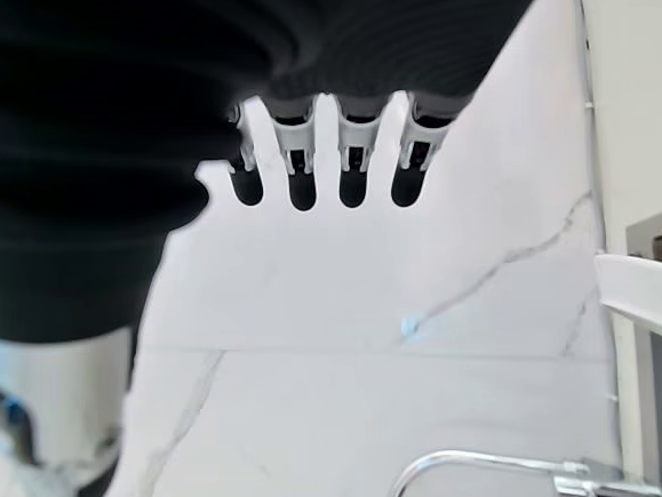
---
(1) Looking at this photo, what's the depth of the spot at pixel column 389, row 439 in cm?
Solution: 59.8 centimeters
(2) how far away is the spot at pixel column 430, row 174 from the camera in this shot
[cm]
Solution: 62.3 centimeters
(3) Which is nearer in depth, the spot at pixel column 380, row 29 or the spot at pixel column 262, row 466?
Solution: the spot at pixel column 380, row 29
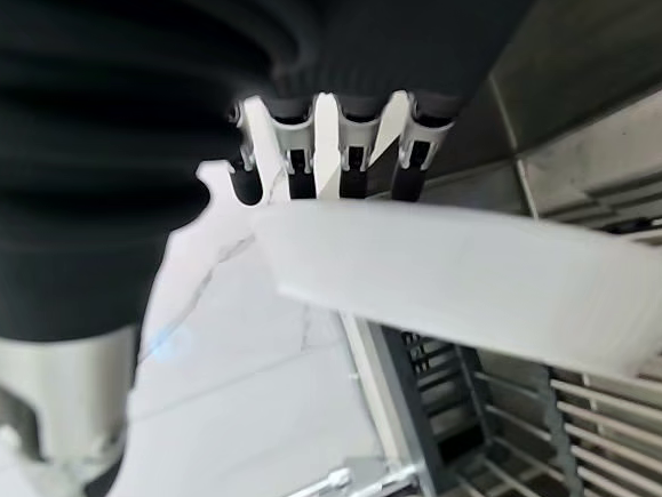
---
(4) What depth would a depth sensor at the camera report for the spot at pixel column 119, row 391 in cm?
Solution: 7.1 centimeters
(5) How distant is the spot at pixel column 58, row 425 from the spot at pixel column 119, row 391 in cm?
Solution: 1.1 centimeters
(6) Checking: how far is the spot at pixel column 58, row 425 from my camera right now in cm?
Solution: 6.5 centimeters
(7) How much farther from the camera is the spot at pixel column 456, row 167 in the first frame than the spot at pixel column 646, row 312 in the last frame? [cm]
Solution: 53.8 centimeters
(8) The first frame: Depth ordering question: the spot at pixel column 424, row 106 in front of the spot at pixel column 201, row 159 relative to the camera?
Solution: no
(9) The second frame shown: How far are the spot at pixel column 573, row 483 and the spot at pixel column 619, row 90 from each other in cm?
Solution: 25.4 centimeters
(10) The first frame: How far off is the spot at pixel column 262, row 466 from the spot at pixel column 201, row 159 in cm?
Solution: 73.7 centimeters
